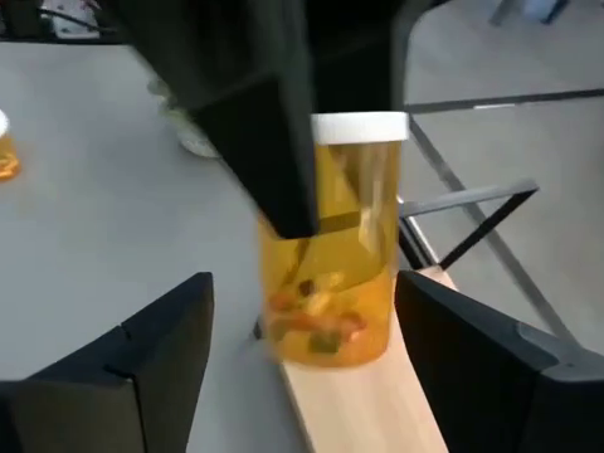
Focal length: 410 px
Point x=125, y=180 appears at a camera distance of 44 centimeters.
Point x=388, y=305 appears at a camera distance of 12 centimeters.
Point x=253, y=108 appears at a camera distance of 9 centimeters.
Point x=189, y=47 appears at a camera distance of 9 centimeters.
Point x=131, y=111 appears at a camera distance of 50 centimeters.
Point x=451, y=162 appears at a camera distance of 198 centimeters.
